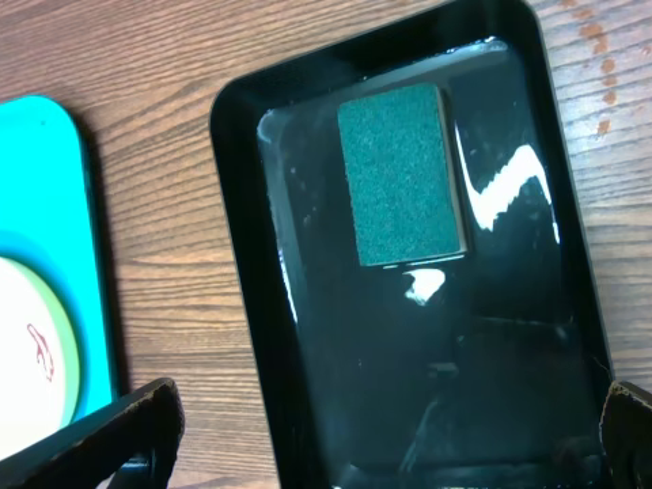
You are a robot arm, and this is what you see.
**Estimate the camera's range to the green sponge at (391, 136).
(A) 23 centimeters (B) 44 centimeters**
(A)

**Please work out how wide the green sponge at (391, 136) is.
(A) 6 centimeters (B) 46 centimeters (C) 11 centimeters (D) 23 centimeters**
(A)

**I'd like the real length of the green sponge at (391, 136), please.
(A) 6 centimeters (B) 9 centimeters**
(B)

